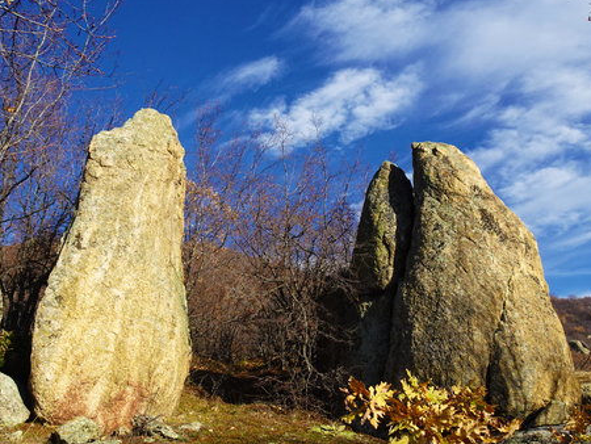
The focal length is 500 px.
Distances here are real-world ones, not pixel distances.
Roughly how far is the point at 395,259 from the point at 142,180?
16.8 feet

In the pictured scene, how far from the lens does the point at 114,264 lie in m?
7.72

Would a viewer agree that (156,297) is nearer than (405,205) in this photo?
Yes

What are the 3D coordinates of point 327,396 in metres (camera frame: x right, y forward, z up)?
(0.66, 10.35, -3.61)

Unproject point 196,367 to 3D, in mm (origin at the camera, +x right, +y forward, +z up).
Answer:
(-2525, 12599, -3701)

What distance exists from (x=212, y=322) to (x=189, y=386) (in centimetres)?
343

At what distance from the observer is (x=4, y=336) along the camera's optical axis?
8.10 metres

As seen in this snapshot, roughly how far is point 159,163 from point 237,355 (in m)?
8.41

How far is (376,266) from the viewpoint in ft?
33.5

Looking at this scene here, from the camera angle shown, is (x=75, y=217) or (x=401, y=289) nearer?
(x=75, y=217)

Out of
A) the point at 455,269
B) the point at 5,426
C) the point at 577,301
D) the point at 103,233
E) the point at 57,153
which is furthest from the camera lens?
the point at 577,301

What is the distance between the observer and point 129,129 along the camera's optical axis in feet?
28.6

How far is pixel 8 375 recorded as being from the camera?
7761mm

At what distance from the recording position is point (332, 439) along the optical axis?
26.7 feet

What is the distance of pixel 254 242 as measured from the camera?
37.8 feet

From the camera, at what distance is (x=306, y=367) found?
10.7 m

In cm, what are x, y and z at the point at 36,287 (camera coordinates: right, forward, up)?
(-573, 1082, -144)

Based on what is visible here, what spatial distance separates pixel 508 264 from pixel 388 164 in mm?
3403

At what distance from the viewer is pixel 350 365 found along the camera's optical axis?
1008 cm

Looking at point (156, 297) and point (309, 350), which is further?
point (309, 350)

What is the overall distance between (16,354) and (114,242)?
2604 mm

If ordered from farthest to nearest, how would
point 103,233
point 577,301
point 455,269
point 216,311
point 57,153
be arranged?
point 577,301 > point 216,311 > point 57,153 > point 455,269 > point 103,233

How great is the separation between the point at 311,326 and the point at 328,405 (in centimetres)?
161
